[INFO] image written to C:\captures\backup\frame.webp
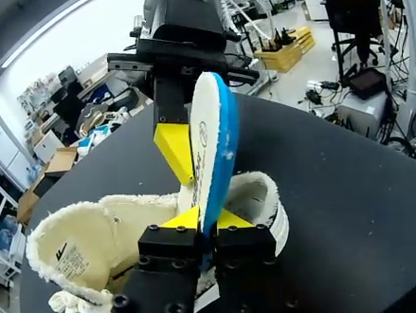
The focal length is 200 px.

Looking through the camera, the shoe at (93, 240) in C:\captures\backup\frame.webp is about 4.8 inches away.
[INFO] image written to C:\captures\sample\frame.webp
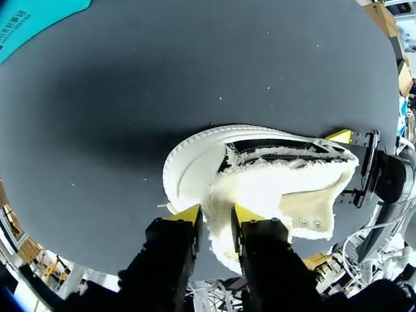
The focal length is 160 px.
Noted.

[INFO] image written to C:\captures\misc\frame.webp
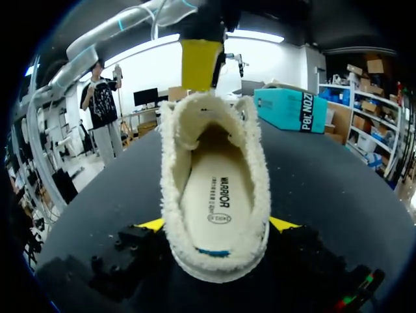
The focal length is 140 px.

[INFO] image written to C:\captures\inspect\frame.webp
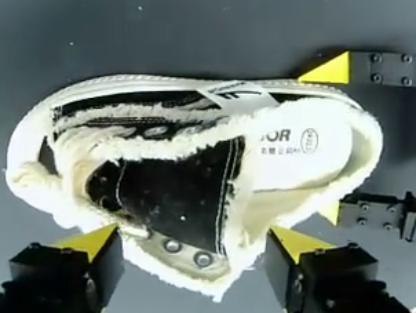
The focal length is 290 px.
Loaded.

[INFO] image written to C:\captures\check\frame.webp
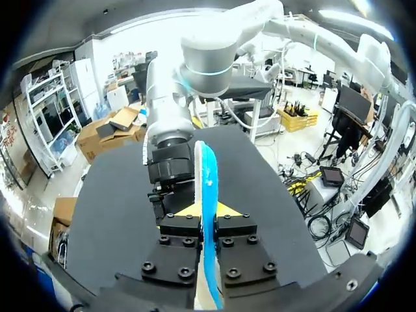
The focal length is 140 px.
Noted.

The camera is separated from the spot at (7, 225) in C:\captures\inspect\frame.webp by 10.3 inches.
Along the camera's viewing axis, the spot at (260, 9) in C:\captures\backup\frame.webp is 181.0 inches out.
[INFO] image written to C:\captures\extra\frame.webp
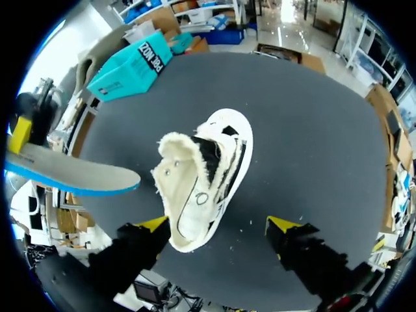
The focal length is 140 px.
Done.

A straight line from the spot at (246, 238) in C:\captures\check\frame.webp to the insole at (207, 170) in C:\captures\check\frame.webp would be 2.0 inches long.
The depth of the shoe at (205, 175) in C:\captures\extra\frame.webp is 5.1 inches.
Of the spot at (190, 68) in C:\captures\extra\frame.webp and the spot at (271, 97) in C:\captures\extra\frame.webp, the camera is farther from the spot at (190, 68) in C:\captures\extra\frame.webp.
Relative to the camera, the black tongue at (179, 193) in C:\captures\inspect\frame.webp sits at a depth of 5.2 inches.
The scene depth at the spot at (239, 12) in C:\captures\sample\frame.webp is 5.4 inches.
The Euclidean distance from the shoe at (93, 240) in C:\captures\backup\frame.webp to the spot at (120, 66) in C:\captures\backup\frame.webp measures 5.4 inches.
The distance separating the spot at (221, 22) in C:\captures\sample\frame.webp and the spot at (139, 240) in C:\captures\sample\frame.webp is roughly 12.4 inches.
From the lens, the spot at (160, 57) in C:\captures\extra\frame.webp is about 13.6 inches away.
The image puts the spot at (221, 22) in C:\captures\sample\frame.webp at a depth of 5.6 inches.
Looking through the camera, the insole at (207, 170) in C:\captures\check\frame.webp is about 3.6 inches away.
